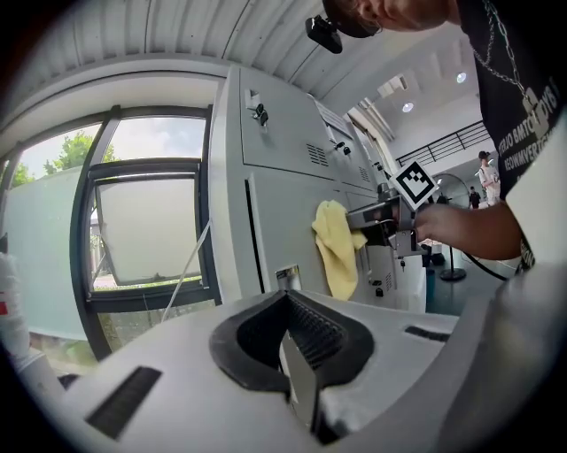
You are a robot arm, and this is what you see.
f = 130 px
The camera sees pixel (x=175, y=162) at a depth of 733 millimeters.
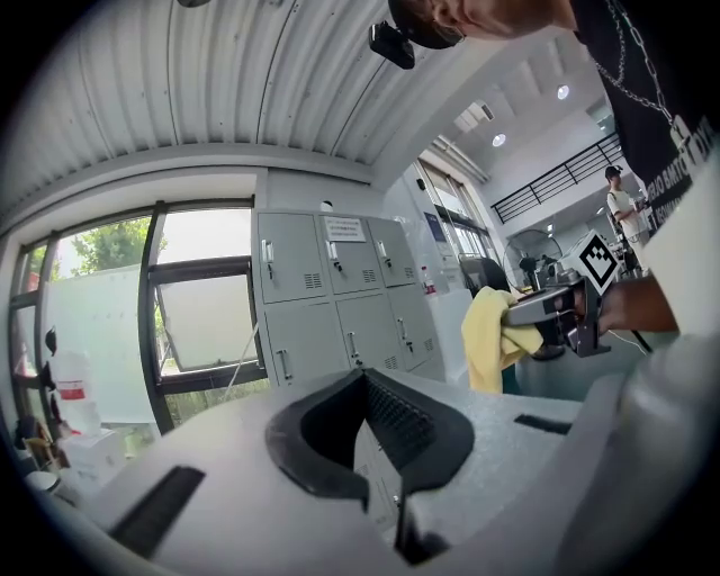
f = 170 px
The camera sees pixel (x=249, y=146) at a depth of 1072 millimeters.
